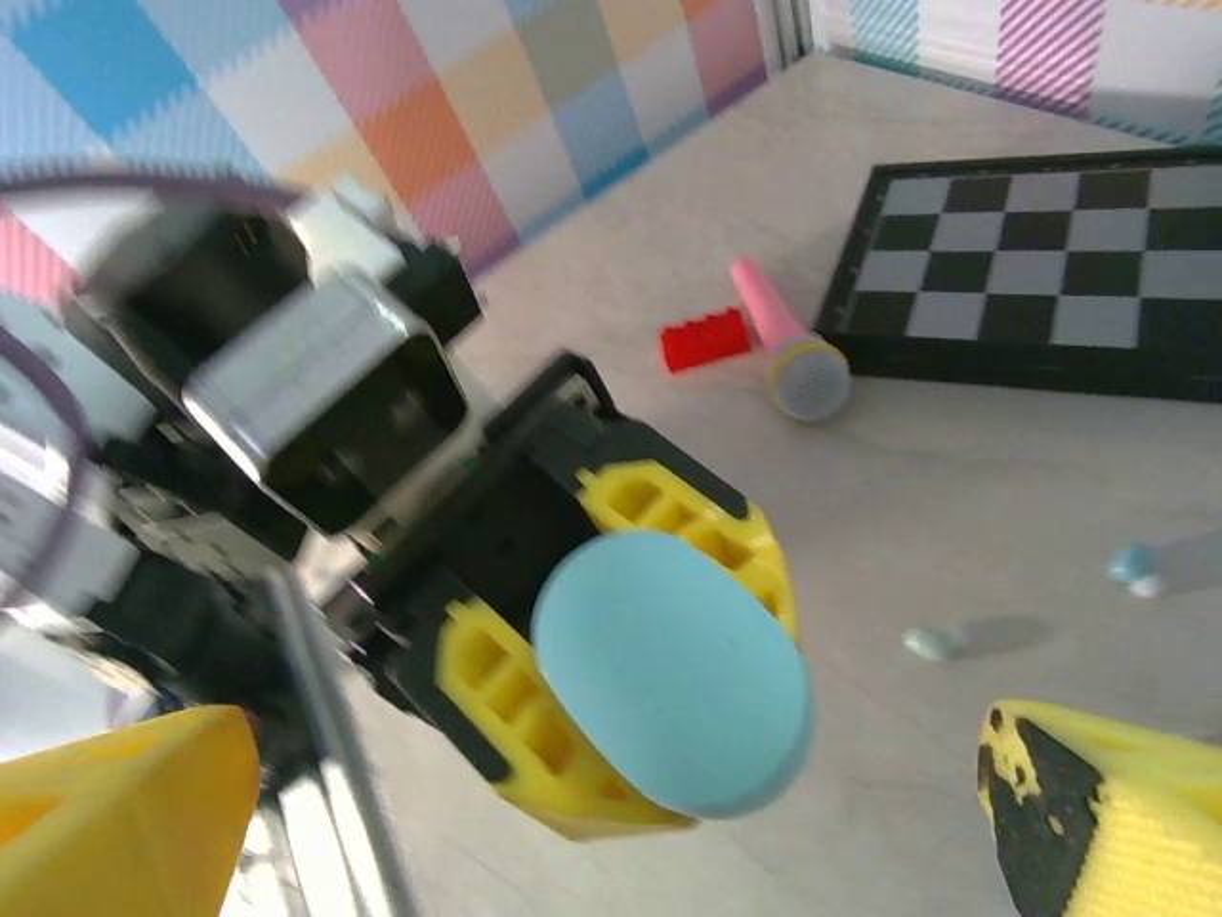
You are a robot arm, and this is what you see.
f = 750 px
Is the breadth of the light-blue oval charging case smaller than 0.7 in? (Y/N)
N.
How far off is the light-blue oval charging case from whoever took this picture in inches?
It's about 5.3 in away.
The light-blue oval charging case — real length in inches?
2.3 in, roughly.
